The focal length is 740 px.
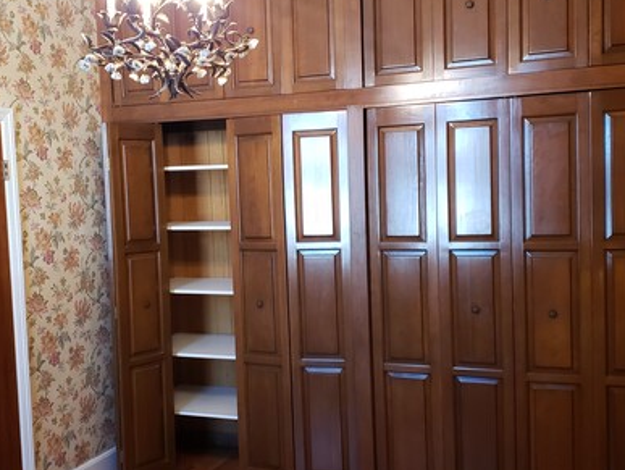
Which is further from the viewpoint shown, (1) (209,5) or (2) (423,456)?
(2) (423,456)

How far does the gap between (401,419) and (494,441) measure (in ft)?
1.51

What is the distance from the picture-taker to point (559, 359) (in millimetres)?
3486

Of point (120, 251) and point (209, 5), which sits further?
point (120, 251)

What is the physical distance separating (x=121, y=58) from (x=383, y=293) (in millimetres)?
1989

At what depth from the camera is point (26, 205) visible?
143 inches

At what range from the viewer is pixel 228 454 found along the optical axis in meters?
4.62

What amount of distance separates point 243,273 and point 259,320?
0.27m

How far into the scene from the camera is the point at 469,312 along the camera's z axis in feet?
11.8

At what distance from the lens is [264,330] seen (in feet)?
13.0

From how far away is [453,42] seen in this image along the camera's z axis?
11.6ft

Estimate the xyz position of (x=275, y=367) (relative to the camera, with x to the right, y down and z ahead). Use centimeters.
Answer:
(-20, 71, 395)

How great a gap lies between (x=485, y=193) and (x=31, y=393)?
2438 mm

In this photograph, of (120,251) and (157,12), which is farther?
(120,251)

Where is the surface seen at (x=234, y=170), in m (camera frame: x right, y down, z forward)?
(-0.42, -0.35, 3.93)

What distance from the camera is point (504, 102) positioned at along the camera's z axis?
3486mm

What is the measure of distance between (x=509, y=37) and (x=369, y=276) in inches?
51.6

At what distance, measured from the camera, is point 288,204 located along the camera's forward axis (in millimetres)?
3826

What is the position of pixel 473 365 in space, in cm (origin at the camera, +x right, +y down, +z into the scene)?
(78, 63, 362)

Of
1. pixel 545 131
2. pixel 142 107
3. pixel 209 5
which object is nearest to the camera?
pixel 209 5

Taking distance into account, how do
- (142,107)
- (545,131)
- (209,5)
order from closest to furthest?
(209,5) → (545,131) → (142,107)

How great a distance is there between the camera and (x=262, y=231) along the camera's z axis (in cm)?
390

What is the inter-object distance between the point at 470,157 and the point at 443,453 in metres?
1.45
